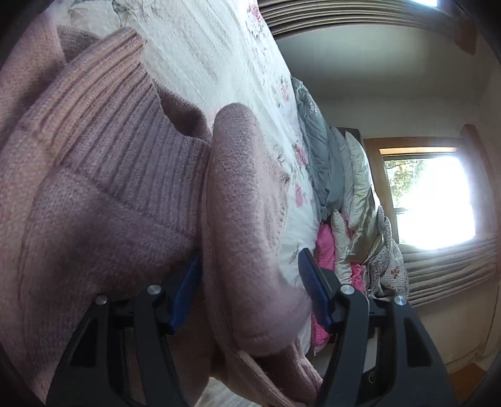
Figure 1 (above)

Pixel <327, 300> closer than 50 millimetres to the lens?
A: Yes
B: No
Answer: B: No
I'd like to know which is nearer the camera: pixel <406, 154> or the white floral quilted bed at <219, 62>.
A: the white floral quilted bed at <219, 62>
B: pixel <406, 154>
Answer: A: the white floral quilted bed at <219, 62>
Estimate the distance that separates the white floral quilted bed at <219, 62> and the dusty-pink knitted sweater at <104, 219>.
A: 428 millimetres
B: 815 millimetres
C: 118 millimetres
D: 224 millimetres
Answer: D: 224 millimetres
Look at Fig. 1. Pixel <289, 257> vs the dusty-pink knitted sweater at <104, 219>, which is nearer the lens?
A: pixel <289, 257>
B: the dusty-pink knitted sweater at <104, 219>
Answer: B: the dusty-pink knitted sweater at <104, 219>
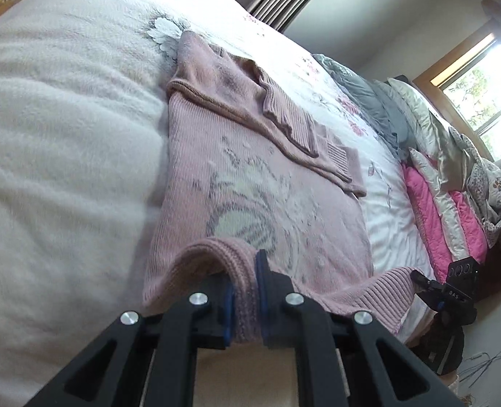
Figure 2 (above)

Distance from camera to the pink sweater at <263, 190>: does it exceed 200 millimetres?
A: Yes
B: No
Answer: A: Yes
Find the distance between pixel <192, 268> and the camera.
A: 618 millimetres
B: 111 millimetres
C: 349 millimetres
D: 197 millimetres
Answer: B: 111 millimetres
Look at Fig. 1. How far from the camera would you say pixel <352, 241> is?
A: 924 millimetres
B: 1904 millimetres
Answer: A: 924 millimetres
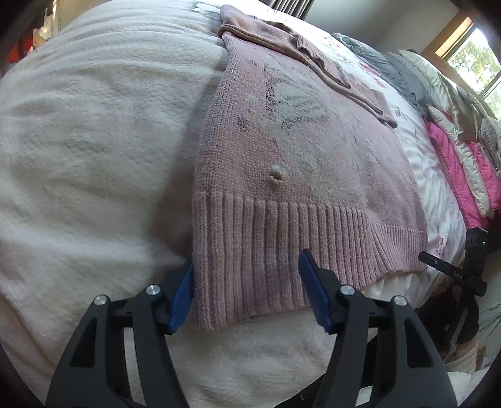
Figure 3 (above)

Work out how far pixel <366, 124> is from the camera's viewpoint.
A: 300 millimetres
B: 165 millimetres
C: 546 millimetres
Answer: A: 300 millimetres
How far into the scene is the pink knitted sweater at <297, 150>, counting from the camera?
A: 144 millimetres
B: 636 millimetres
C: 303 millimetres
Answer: A: 144 millimetres
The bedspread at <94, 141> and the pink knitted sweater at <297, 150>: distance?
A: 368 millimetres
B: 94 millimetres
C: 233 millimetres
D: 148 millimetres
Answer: D: 148 millimetres
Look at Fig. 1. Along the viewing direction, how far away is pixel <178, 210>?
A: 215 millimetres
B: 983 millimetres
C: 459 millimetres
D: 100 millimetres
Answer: D: 100 millimetres
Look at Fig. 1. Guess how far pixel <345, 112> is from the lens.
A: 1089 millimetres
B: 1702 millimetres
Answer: B: 1702 millimetres
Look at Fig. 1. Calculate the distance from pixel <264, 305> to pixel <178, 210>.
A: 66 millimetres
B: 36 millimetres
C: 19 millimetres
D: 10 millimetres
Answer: A: 66 millimetres
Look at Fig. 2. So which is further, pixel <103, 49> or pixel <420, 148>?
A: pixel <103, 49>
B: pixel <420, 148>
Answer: B: pixel <420, 148>
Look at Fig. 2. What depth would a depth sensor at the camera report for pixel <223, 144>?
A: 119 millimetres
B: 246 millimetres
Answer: B: 246 millimetres
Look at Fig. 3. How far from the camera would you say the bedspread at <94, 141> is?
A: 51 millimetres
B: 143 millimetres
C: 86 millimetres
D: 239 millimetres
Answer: C: 86 millimetres
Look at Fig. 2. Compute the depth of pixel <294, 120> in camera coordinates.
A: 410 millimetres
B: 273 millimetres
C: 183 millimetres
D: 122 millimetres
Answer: A: 410 millimetres
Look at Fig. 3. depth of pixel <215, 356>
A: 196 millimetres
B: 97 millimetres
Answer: B: 97 millimetres
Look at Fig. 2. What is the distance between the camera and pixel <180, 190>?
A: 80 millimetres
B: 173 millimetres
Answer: B: 173 millimetres
